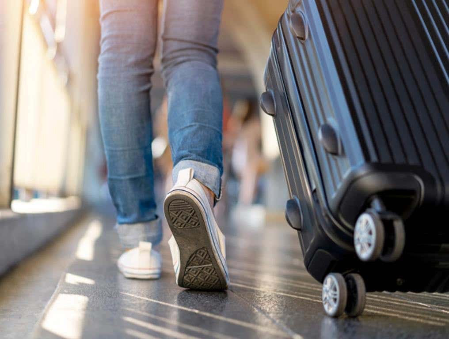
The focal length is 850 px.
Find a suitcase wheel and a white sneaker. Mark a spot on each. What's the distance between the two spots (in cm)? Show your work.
Suitcase wheel: pixel (379, 236), depth ≈ 99.6 cm
White sneaker: pixel (195, 236), depth ≈ 124.8 cm
Gap in the image plane ≈ 22.5 cm
Depth gap = 124.8 - 99.6 = 25.2 cm
Distance = √(gap in the image plane² + depth gap²) = √(22.5² + 25.2²) = 33.8 cm
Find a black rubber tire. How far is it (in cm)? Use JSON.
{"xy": [355, 295], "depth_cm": 110.5}
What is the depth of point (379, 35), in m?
1.16
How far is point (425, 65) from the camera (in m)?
1.15
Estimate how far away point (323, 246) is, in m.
1.14
